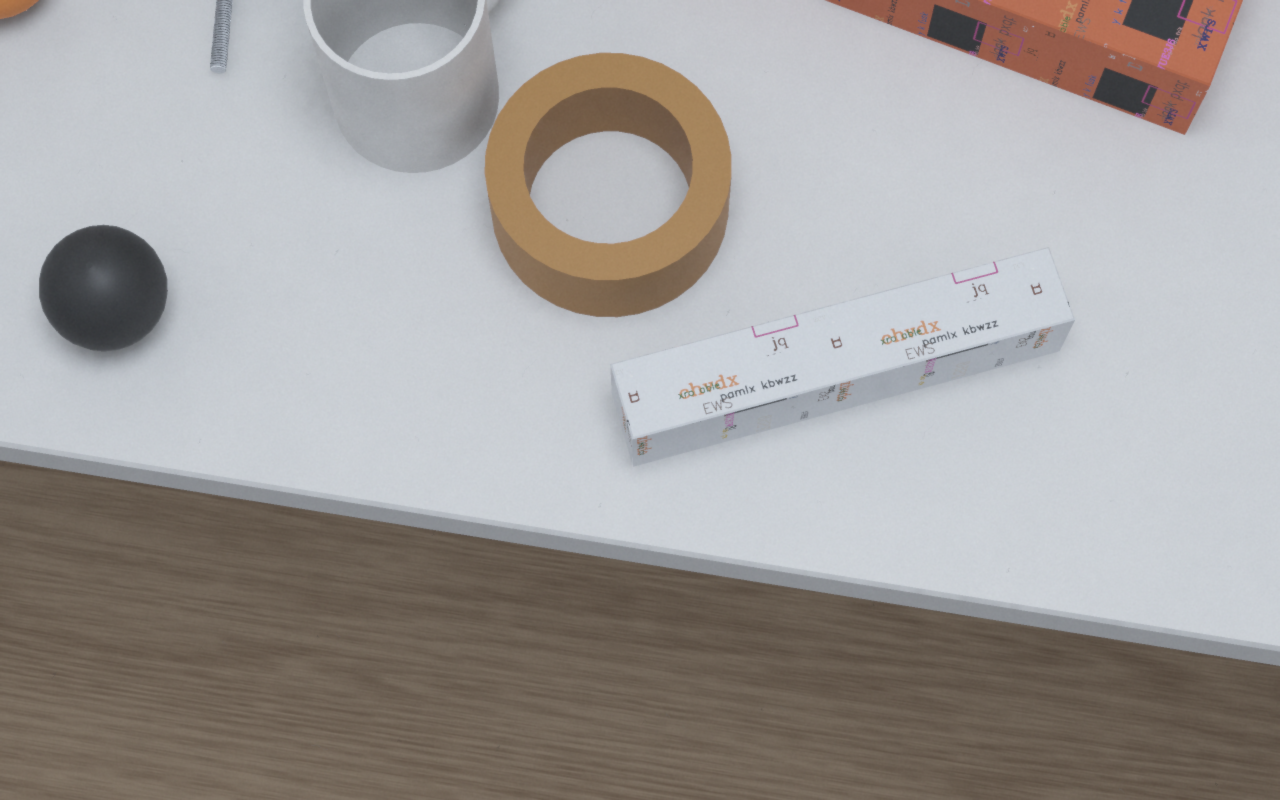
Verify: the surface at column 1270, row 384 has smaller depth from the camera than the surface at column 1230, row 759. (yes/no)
yes

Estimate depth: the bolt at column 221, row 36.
112.7 cm

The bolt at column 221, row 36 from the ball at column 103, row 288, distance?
15.6 cm

